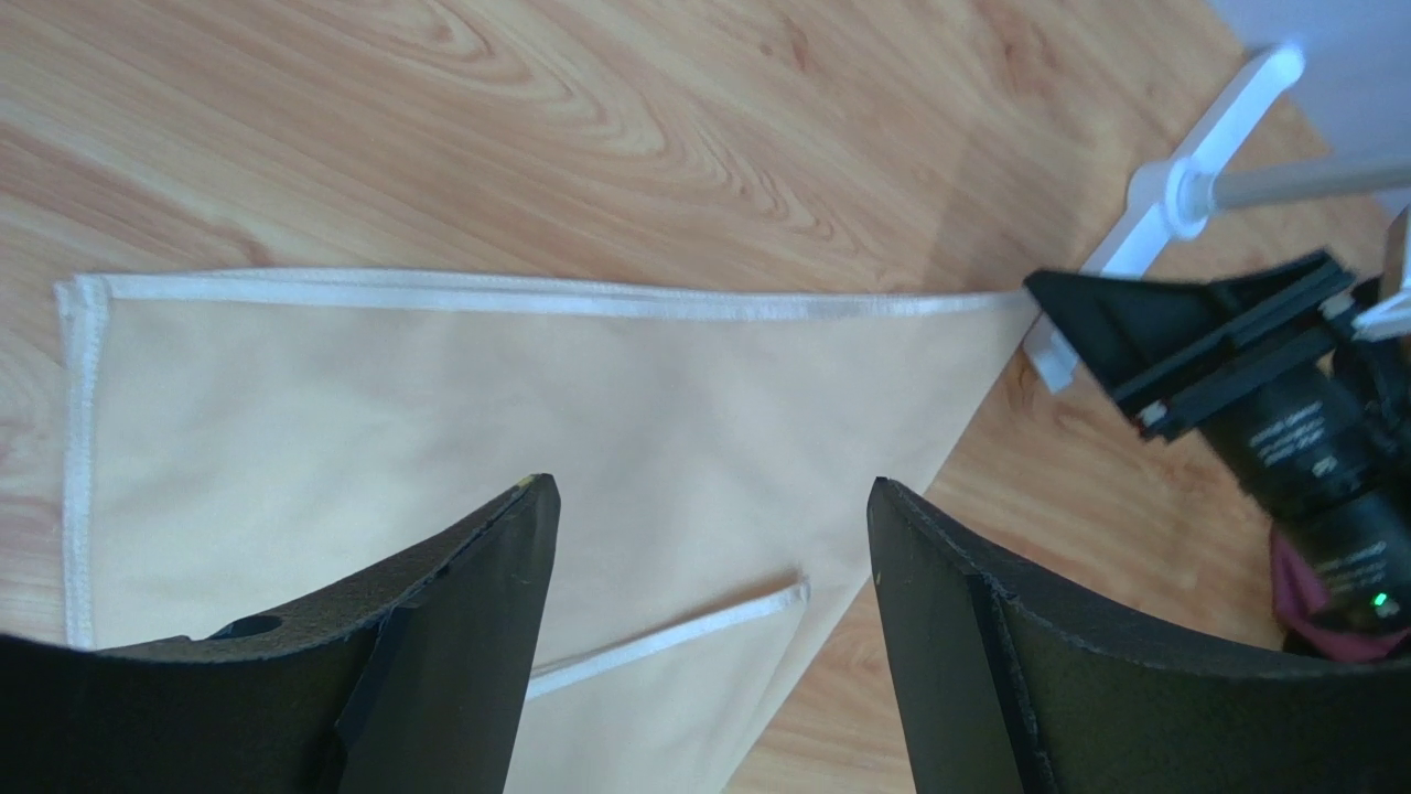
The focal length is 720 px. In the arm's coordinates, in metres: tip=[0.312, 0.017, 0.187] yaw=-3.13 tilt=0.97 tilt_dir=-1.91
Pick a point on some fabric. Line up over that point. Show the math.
Fabric: at (315, 406)
Going straight down, the gripper lands at: (525, 450)
Gap right in the picture ≈ -0.080 m
Gap up in the picture ≈ 0.018 m
Picture right, in the arm's axes = (cos(yaw), sin(yaw)) = (cos(-3.13), sin(-3.13)) = (-1.000, -0.012)
Picture up, in the arm's axes = (-sin(yaw), cos(yaw)) = (0.012, -1.000)
Move = gap right × picture right + gap up × picture up = -0.080 × (-1.000, -0.012) + 0.018 × (0.012, -1.000) = (0.080, -0.017) m
Goal = tip + move = (0.312, 0.017) + (0.080, -0.017) = (0.392, 0.000) m
Length of the move = √(0.080² + (-0.017)²) = 0.082 m
Lined up before the move (within 0.02 m)? 0.082 ≥ 0.02, so no
